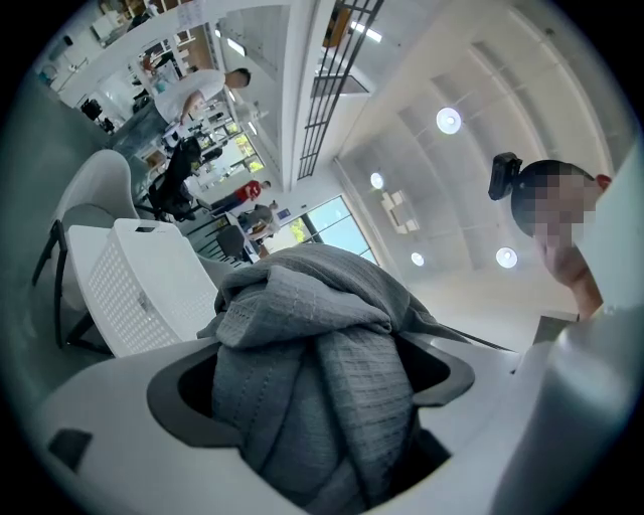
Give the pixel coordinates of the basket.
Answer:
(141,282)

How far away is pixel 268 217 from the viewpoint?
3.89m

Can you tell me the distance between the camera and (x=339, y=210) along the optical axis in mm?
6077

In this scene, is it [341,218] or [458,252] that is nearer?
[458,252]

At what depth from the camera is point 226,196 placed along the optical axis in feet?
10.78

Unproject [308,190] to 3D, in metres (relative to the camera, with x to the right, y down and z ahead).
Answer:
(-0.501, -2.604, 5.523)

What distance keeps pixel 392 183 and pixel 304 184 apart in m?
3.29

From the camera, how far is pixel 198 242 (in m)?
2.24

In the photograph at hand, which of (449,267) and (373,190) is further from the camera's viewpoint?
(373,190)

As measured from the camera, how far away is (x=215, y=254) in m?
2.63

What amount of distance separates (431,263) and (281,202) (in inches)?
238.02

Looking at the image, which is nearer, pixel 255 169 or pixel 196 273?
pixel 196 273

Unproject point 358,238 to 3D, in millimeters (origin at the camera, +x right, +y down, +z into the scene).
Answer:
(1593, -849, 6398)

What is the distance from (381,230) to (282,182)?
4.20 metres

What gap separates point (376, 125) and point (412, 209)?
120.43 inches

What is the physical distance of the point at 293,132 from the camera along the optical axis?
2.70m

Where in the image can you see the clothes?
(313,371)

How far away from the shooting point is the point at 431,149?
10.482 feet

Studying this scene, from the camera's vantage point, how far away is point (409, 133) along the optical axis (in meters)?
3.39
